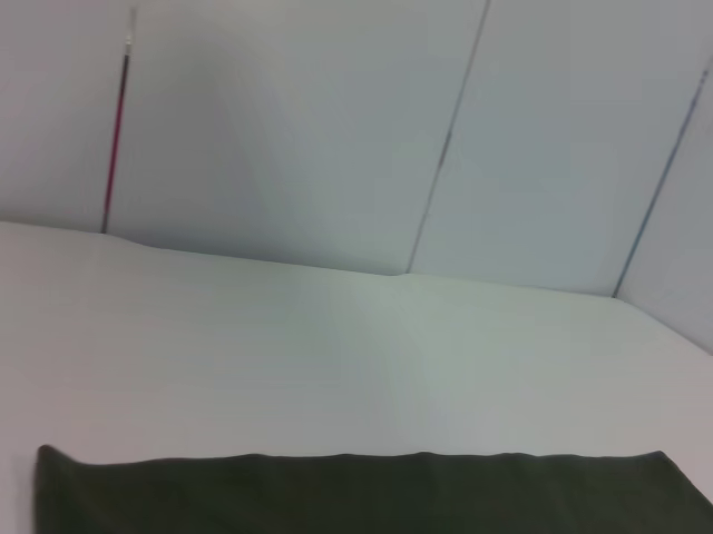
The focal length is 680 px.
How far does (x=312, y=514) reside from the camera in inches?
16.62

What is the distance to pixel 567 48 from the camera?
0.866 m

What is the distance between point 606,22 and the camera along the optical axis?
0.872 meters

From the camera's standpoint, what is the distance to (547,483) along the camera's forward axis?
1.719ft

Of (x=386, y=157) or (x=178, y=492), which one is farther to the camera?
(x=386, y=157)

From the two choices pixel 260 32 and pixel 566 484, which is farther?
pixel 260 32

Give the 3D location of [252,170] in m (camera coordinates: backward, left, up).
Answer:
(-0.786, 0.112, 0.117)

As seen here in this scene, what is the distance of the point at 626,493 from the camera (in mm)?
538

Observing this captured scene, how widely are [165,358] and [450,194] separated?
47.2 cm

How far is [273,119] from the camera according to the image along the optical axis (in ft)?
2.529

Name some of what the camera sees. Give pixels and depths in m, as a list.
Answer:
- shirt [357, 494]: 0.451 m

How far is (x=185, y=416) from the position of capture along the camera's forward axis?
48.4 cm

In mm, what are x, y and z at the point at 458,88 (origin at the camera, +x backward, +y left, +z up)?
(-832, -134, 225)

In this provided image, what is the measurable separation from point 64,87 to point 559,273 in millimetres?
707

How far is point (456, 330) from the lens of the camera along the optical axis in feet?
2.516

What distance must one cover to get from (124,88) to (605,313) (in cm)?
70.2

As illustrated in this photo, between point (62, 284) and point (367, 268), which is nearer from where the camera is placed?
point (62, 284)

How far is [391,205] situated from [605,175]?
13.06 inches
